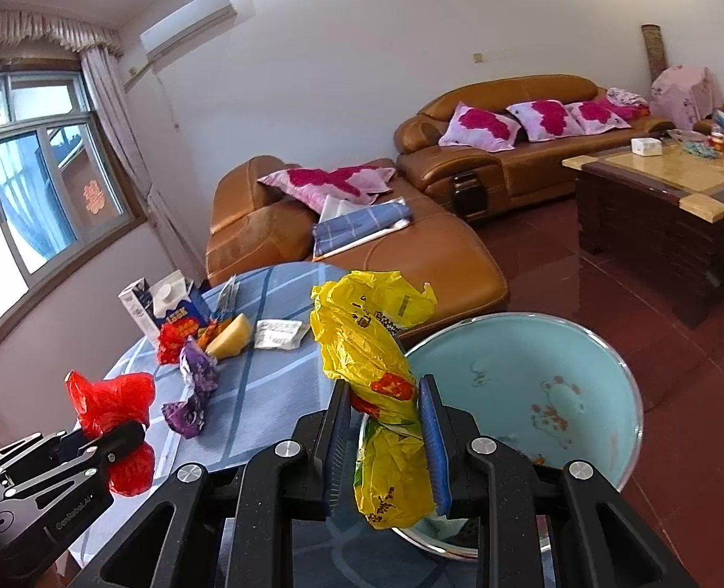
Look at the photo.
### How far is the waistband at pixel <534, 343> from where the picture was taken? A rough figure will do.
waistband not visible

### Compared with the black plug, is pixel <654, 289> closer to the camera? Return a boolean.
no black plug in view

### Locate a light blue basin with one point.
<543, 382>

### is there a crumpled yellow plastic bag here
Return a boolean.
true

### From the camera, how far is the red bag at pixel <112, 401>? A rough figure will do.
around 6 inches

